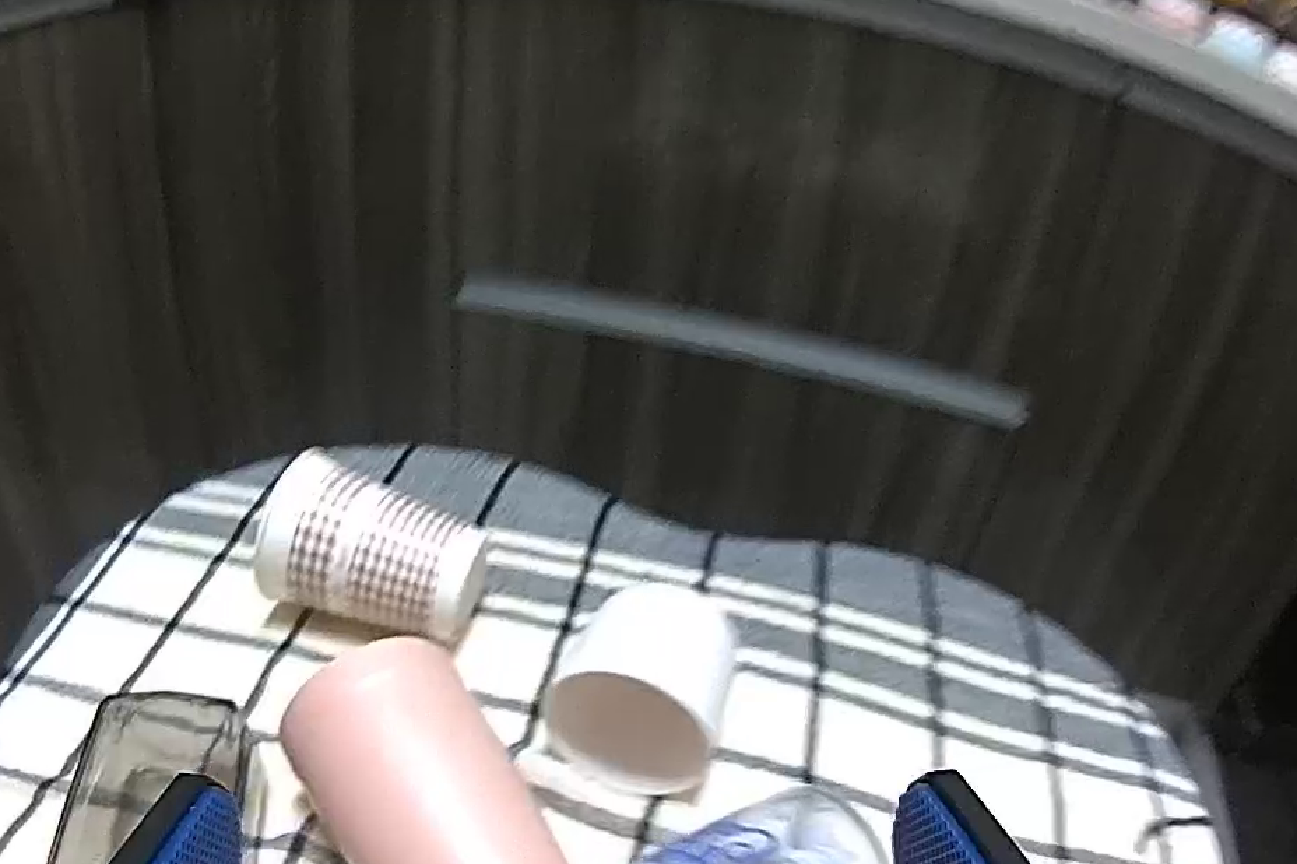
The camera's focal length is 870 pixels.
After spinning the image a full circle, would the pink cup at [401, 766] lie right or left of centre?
left

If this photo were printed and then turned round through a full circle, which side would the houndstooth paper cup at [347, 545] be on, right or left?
left

